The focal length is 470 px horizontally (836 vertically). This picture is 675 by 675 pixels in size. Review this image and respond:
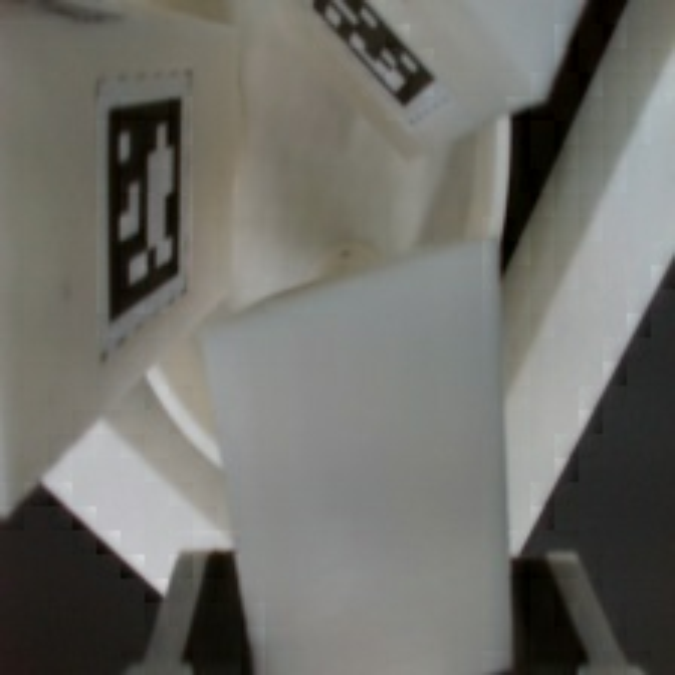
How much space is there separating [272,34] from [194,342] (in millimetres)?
54

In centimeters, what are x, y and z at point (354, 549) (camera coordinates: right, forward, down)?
(0.2, 6.7, 1.7)

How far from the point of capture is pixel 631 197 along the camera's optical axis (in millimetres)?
113

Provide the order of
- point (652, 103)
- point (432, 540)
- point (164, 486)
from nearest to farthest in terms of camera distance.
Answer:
1. point (432, 540)
2. point (652, 103)
3. point (164, 486)

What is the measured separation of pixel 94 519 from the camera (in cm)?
13.7

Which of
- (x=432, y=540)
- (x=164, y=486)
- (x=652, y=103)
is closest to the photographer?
(x=432, y=540)

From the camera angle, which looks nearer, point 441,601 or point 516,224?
point 441,601

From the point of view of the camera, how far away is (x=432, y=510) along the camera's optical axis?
67mm

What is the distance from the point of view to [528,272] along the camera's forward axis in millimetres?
134

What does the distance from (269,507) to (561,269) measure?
8.6 cm

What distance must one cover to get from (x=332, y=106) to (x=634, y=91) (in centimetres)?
7.5

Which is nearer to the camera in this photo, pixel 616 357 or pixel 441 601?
pixel 441 601

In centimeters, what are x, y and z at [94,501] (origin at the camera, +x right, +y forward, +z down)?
(-7.0, 13.6, 2.7)

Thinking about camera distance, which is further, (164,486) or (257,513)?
(164,486)

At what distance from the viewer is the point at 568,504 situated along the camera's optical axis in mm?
164

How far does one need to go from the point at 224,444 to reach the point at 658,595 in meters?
0.172

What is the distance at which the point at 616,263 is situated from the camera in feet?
0.381

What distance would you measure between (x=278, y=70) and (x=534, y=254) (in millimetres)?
77

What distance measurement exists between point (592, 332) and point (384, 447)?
79mm

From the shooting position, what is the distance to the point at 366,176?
0.452 ft

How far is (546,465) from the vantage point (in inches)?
5.03

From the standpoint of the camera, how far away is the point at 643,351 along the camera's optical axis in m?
0.152

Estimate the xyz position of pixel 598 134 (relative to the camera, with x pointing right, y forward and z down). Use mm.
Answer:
(66, 123, -29)
